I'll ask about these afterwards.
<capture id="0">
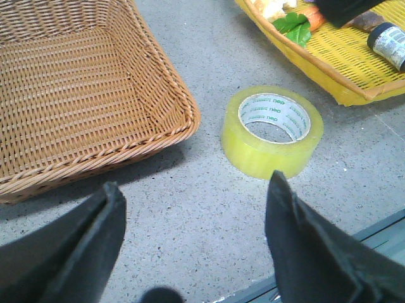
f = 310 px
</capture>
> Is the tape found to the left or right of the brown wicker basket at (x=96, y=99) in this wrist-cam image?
Right
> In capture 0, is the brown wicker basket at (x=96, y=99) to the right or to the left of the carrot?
Left
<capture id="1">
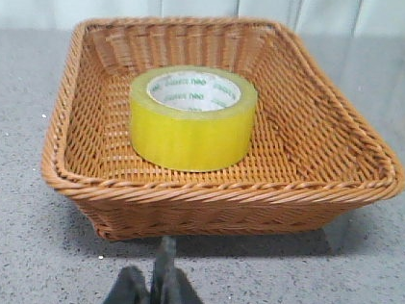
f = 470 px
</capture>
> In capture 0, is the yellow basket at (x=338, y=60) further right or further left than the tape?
Right
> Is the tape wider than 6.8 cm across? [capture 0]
Yes
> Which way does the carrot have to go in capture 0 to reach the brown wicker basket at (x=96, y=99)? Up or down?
Down
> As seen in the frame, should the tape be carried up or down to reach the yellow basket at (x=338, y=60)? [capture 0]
Up
